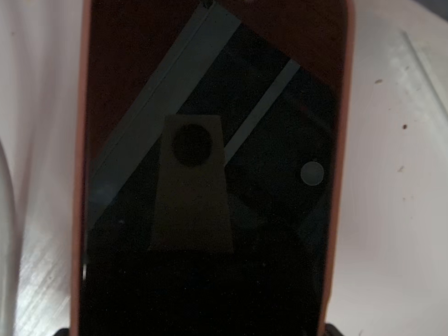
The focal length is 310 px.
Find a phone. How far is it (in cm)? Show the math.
Position in the image: (214, 72)
Edge pixels: (74, 194), (337, 208)
Size in pixels = sqrt((337 - 74)^2 + (208 - 194)^2) = 263 px
True size ≈ 7.2 cm
Depth = focal length * true size / size in pixels = 310 * 7.2 / 263 = 8.5 cm
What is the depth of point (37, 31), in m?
0.095
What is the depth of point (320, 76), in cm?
8.5
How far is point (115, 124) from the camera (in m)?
0.082
